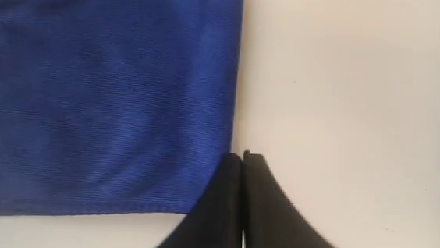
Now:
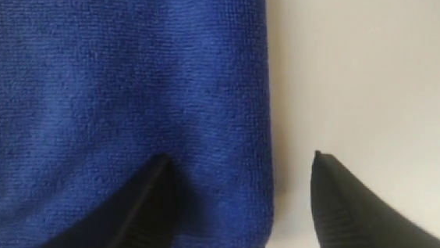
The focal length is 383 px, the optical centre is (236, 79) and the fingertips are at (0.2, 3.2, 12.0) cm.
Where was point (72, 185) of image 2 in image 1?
[128, 170]
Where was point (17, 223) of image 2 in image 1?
[97, 187]
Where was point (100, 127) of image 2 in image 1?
[146, 141]
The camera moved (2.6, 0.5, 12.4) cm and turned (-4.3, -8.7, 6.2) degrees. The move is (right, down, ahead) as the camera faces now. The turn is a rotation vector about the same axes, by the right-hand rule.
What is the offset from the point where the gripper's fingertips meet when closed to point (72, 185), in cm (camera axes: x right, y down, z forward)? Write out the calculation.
Match in image 1: (128, 170)
Lens distortion: small
With the camera's turn undone = (128, 170) rotated by (4.3, 8.7, -6.2) degrees = (198, 146)
Disparity in x = 198 − 72 = 126 px
Pixels from centre = 198 − 236 = -38 px
Depth = (focal length × move right − pixels from centre × move ahead) ÷ disparity = (383 × 2.6 − (-38) × 12.4) ÷ 126 = (995.8 − (-471.2)) ÷ 126 = 1467 ÷ 126 = 11.6 cm
Right of the camera = (x − centre x) × depth ÷ focal length = (72 − 236) × 11.6 ÷ 383 = -5.0 cm
Down from the camera = (y − centre y) × depth ÷ focal length = (185 − 79) × 11.6 ÷ 383 = 3.2 cm
Offset = (right, down, depth) − fingertips = (-5.0, 3.2, 11.6) − (0.2, 3.2, 12.0) = (-5.2, 0.0, -0.4) cm
If I closed now, would that point be between the fingertips? no
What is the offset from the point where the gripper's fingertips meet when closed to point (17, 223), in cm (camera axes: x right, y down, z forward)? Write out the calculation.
Match in image 1: (97, 187)
Lens distortion: small
With the camera's turn undone = (97, 187) rotated by (4.3, 8.7, -6.2) degrees = (172, 163)
Disparity in x = 172 − 17 = 155 px
Pixels from centre = 172 − 236 = -64 px
Depth = (focal length × move right − pixels from centre × move ahead) ÷ disparity = (383 × 2.6 − (-64) × 12.4) ÷ 155 = (995.8 − (-793.6)) ÷ 155 = 1789.4 ÷ 155 = 11.5 cm
Right of the camera = (x − centre x) × depth ÷ focal length = (17 − 236) × 11.5 ÷ 383 = -6.6 cm
Down from the camera = (y − centre y) × depth ÷ focal length = (223 − 79) × 11.5 ÷ 383 = 4.3 cm
Offset = (right, down, depth) − fingertips = (-6.6, 4.3, 11.5) − (0.2, 3.2, 12.0) = (-6.8, 1.1, -0.5) cm
If I closed now, would that point be between the fingertips? no
